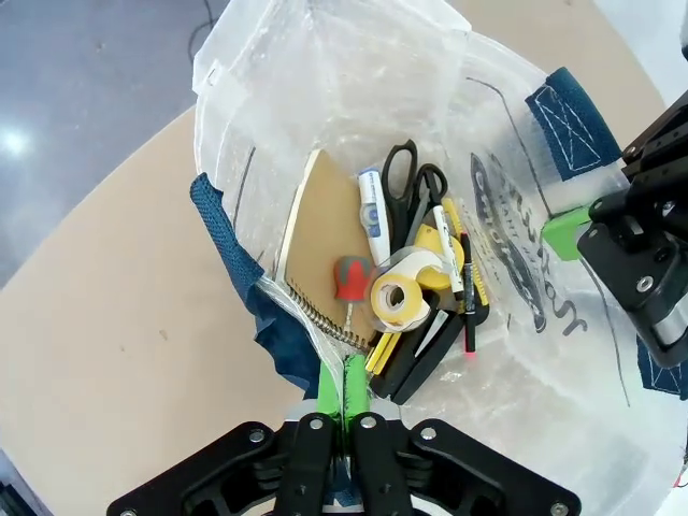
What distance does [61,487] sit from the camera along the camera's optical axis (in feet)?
1.224

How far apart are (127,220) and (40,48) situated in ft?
5.550

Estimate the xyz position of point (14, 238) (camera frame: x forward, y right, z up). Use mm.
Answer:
(1183, -1342, 103)

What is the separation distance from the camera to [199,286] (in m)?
0.398

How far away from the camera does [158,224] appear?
395mm

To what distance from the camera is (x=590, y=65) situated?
0.439m

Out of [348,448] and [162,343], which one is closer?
[348,448]

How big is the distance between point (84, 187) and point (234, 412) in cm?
125.3

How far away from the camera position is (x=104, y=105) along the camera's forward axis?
3.987 feet

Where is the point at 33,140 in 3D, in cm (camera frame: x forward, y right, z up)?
(119.3, -128.2, 51.0)

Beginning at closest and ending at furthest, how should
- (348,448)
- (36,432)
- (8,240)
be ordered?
(348,448) → (36,432) → (8,240)

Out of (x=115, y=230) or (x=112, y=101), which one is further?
(x=112, y=101)

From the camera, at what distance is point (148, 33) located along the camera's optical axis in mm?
1230

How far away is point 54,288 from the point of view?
1.251ft

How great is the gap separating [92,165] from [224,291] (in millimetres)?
1210

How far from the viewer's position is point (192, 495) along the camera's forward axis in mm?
73

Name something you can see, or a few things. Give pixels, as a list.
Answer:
- wire-bound notebook (324, 242)
- dark oval logo (505, 238)
- navy handle (231, 253)

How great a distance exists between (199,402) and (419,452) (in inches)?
14.52
